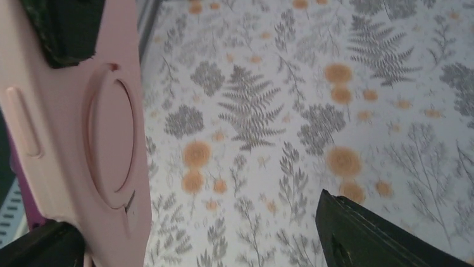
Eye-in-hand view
What would it take, sideways and vertically, for the arm to point at the case at (76, 122) (cm)?
=> 3.8 cm left and 3.8 cm up.
